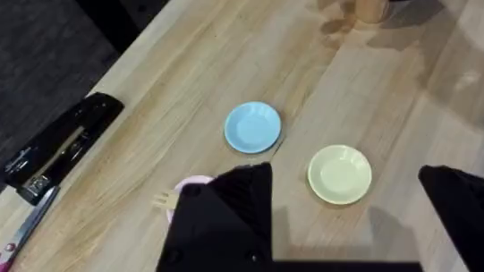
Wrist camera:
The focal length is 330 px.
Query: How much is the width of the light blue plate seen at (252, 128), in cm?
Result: 8.0
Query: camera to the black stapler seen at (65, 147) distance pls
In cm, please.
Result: 45.4
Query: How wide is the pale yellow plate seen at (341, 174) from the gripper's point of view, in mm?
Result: 81
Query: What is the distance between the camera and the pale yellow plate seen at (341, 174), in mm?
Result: 420
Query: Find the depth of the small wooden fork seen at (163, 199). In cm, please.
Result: 43.6
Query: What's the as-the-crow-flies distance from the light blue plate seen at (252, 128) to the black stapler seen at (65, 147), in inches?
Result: 10.3
